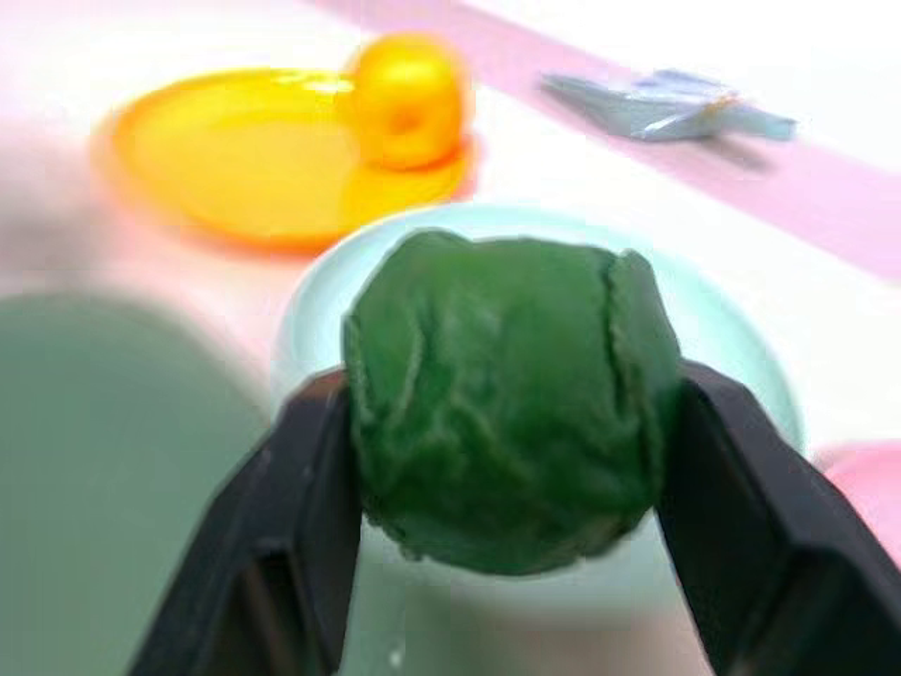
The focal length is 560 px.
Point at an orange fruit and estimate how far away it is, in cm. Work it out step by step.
Position in the image: (408, 99)
Opposite edges: (407, 34), (407, 168)
Apparent size = 168 - 34 = 134 px
Physical size ≈ 7.6 cm
Distance = focal length · physical size / apparent size = 560 · 7.6 / 134 = 31.8 cm
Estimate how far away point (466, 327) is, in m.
0.071
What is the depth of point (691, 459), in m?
0.074
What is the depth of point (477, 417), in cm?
6.8
